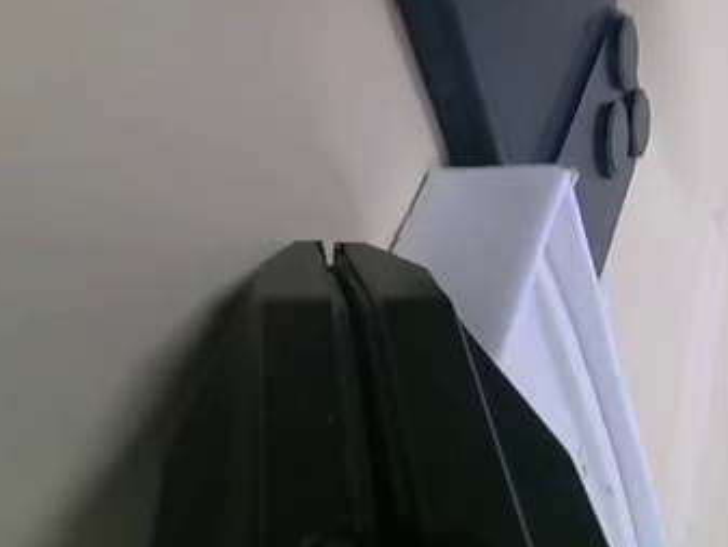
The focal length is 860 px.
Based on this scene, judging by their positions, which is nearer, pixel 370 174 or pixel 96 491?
pixel 96 491

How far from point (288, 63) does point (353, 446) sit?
54mm

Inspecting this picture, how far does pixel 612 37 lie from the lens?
18.8 centimetres

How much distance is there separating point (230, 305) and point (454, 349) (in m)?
0.032

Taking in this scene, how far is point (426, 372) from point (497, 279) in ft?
0.139

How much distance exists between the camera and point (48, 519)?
0.073m

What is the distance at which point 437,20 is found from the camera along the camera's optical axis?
0.383 feet

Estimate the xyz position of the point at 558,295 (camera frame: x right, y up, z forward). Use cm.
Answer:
(2.8, -0.3, 13.0)

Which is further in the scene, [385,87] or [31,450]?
[385,87]

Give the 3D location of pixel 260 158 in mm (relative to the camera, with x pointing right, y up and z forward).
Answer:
(-12, 13, 98)

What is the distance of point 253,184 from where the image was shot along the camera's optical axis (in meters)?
0.096

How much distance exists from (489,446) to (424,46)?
7.1 centimetres

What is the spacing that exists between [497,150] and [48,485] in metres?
0.085

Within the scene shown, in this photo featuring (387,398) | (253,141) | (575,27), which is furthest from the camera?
(575,27)

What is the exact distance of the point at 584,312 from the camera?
0.452ft

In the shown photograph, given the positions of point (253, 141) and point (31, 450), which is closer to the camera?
point (31, 450)

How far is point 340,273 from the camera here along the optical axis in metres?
0.084

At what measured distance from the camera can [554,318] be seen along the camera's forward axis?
13.3cm

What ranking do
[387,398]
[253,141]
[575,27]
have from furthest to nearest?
[575,27] > [253,141] > [387,398]

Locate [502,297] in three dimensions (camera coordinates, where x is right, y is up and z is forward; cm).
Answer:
(1.6, -0.3, 10.7)

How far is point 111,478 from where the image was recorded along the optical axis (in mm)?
79

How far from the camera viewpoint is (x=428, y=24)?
0.385ft
